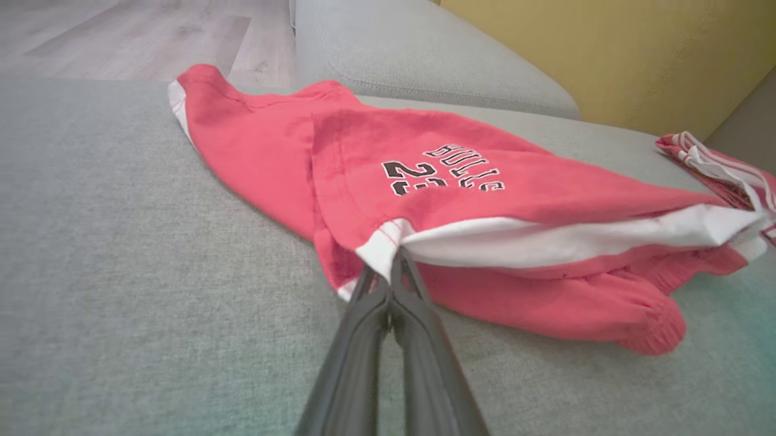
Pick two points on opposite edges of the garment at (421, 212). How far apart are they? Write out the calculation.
Real size: about 27.9 cm
Edges: (198, 151), (682, 284)
Size in pixels = sqrt((682 - 198)^2 + (284 - 151)^2) = 502 px
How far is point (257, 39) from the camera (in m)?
1.50
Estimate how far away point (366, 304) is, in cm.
7.6
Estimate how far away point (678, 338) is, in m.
0.12
